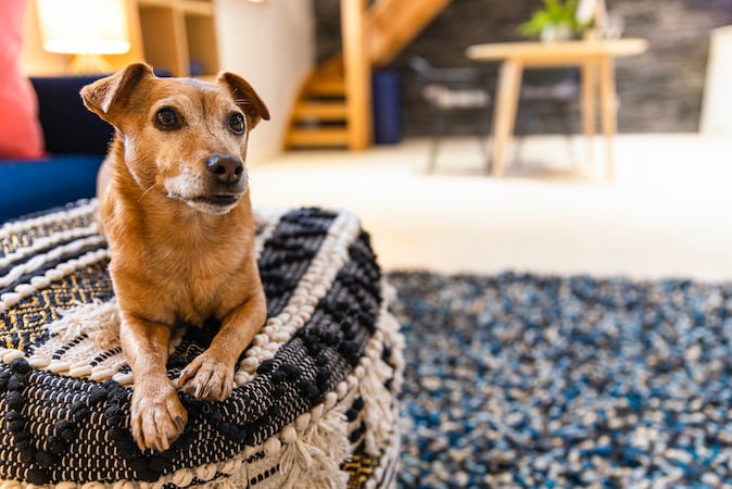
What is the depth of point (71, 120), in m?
1.692
